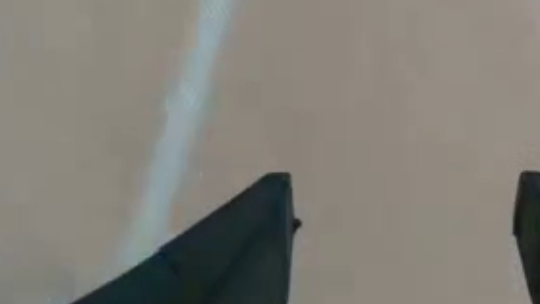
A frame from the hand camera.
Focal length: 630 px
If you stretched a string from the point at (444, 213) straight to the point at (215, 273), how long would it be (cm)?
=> That's roughly 12.2 cm.
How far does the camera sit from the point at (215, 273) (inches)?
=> 2.8 in or so.
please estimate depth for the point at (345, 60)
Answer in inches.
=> Depth: 6.9 in.
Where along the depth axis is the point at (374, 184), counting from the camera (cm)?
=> Around 17.7 cm.
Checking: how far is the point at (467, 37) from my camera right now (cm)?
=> The depth is 17.8 cm.
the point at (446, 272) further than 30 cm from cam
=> No.
